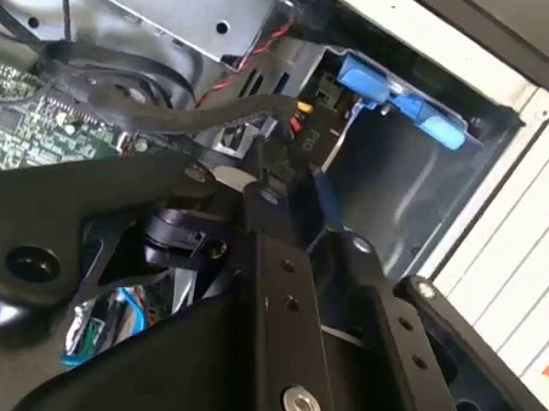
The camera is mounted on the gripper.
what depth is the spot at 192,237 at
Roughly 10.6 cm
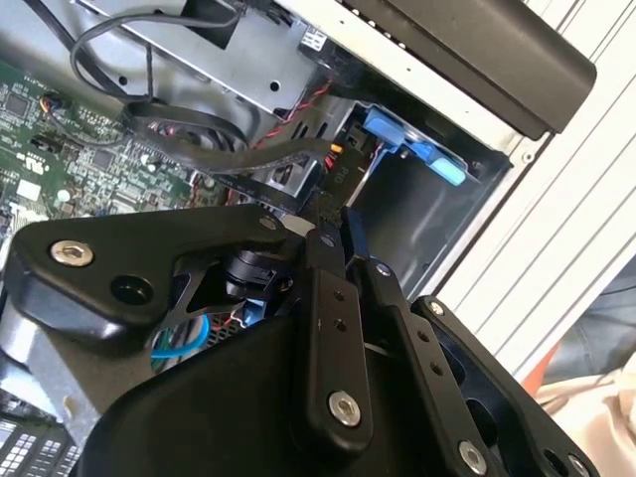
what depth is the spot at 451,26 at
Roughly 13.3 cm
